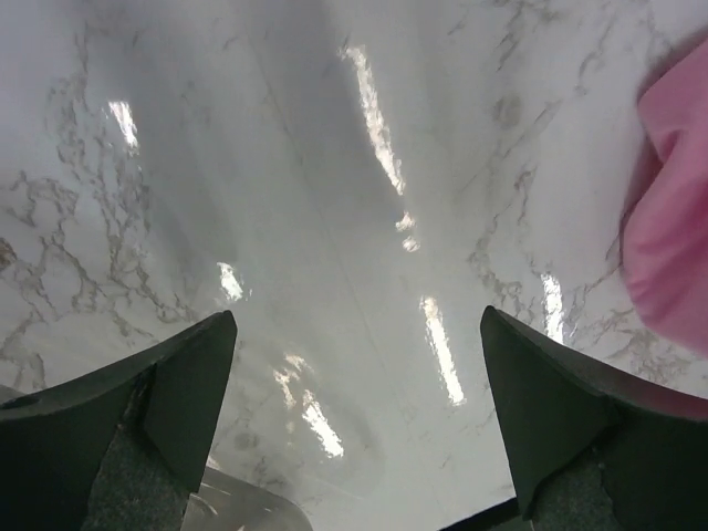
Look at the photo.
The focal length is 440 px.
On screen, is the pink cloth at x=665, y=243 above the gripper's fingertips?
yes
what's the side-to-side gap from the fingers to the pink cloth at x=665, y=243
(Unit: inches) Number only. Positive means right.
5.5
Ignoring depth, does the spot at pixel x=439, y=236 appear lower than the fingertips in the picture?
no
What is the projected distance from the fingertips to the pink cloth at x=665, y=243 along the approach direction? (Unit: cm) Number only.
5.0
